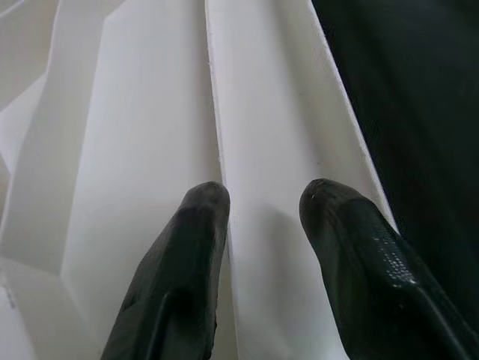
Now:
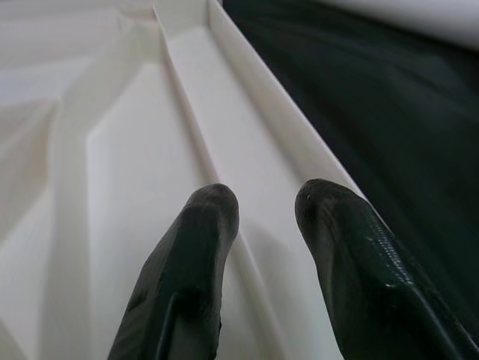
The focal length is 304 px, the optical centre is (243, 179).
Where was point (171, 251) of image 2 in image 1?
on the gripper
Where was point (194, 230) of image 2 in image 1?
on the gripper
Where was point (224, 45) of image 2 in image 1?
out of view
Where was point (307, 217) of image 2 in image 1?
on the gripper
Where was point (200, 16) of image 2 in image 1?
out of view
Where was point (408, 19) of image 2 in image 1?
out of view
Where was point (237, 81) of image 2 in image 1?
out of view
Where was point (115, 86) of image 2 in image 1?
out of view
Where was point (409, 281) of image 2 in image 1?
on the gripper
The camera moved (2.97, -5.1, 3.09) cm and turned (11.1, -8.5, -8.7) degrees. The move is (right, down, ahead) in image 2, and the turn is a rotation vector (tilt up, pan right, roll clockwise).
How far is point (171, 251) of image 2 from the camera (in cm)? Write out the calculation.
In image 1: it moves with the camera, so can't triangulate
Depth ≈ 6.2 cm
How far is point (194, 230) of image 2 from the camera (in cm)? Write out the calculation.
In image 1: it moves with the camera, so can't triangulate
Depth ≈ 6.7 cm
